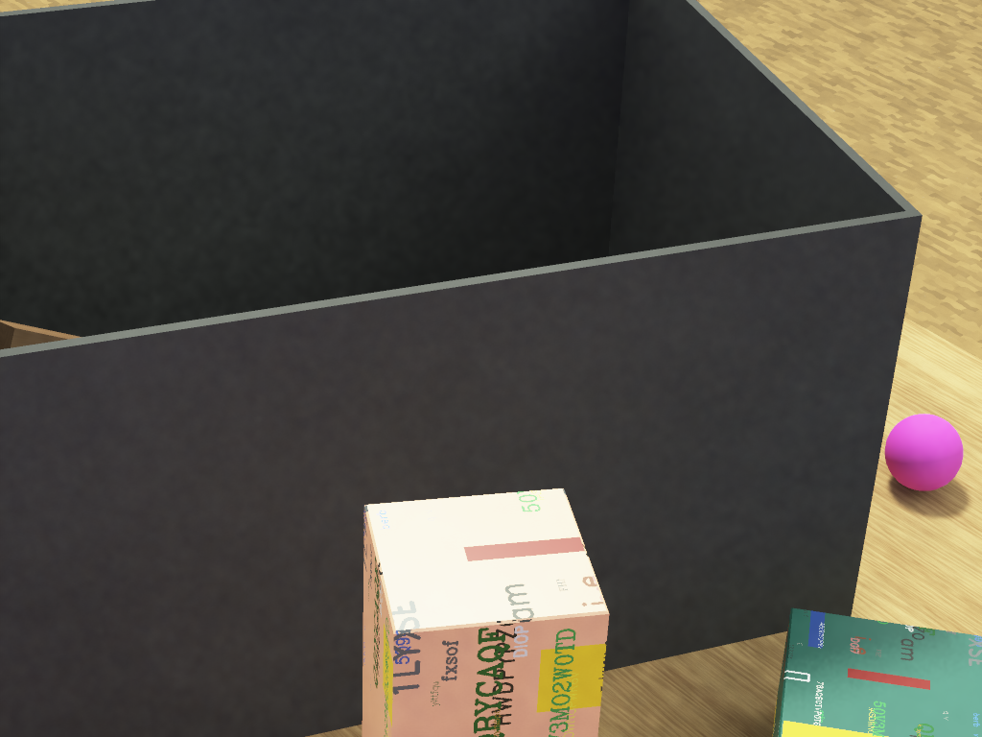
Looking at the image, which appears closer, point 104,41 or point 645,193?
point 104,41

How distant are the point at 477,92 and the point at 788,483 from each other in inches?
11.97

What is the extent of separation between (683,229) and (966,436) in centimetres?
19.2

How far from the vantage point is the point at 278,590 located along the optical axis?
86.2cm

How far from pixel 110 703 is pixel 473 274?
39.6cm

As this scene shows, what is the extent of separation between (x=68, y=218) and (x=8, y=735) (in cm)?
31.4

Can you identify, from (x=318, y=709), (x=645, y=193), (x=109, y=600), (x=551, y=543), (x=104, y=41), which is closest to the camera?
(x=551, y=543)

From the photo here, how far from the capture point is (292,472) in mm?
831

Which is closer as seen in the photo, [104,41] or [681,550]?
[681,550]

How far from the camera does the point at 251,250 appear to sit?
44.01 inches

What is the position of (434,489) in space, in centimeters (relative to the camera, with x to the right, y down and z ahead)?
(-2.3, 5.0, 86.1)

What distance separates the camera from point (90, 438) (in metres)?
0.788

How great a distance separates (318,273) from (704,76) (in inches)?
9.57

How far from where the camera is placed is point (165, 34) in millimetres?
1033

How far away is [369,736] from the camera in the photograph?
2.426 feet

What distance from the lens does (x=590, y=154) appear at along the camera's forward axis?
1160mm

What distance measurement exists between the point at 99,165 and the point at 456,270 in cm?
21.7

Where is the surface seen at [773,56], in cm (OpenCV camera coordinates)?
(48.7, -53.8, 359.2)

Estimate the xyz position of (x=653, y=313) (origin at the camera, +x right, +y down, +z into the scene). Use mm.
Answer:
(66, -23, 851)

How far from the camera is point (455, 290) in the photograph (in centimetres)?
81.0

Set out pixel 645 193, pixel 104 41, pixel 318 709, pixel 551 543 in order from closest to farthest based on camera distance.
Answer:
pixel 551 543
pixel 318 709
pixel 104 41
pixel 645 193

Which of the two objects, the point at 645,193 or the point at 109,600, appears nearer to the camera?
the point at 109,600

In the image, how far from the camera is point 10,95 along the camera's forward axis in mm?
1022
